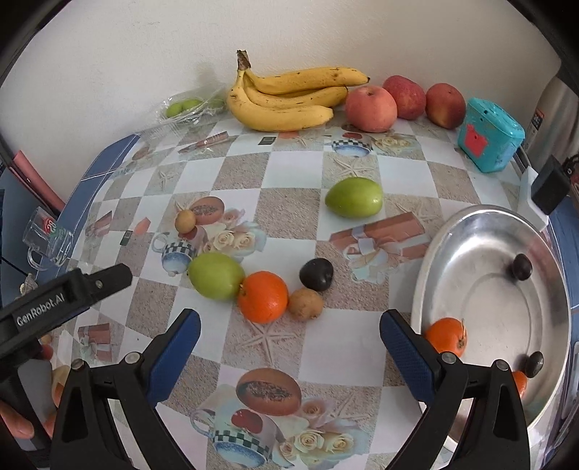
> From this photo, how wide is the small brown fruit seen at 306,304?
1.0 inches
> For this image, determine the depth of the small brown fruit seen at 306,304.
6.0 inches
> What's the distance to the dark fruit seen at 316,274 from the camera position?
6.5 inches
